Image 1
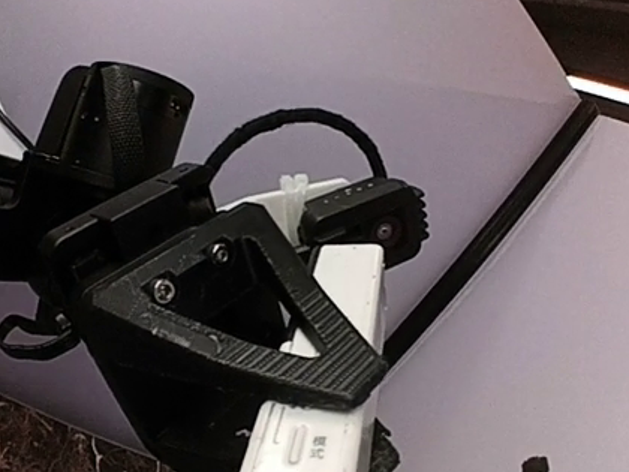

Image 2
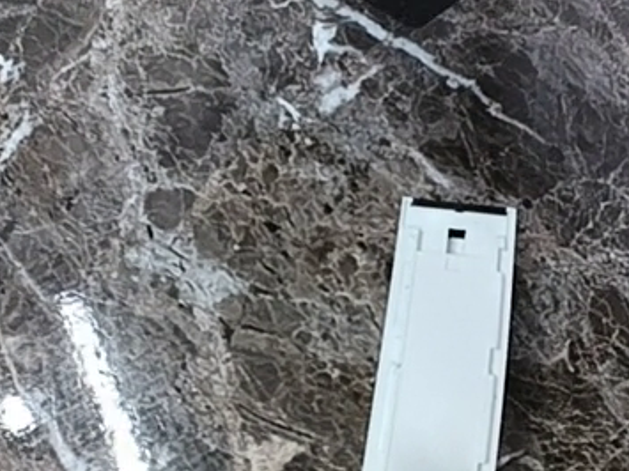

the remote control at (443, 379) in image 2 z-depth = 130 mm
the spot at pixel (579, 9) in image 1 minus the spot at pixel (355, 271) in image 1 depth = 2312 mm
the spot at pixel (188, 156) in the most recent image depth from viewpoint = 196 mm
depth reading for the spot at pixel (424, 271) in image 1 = 858 mm
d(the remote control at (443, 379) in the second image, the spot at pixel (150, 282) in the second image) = 93 mm
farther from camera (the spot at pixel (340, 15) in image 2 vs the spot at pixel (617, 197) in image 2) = the spot at pixel (340, 15) in image 2
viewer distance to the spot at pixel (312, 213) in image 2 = 180 mm
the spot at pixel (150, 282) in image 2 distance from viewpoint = 178 mm
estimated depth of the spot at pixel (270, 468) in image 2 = 149 mm
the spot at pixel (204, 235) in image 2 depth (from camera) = 182 mm
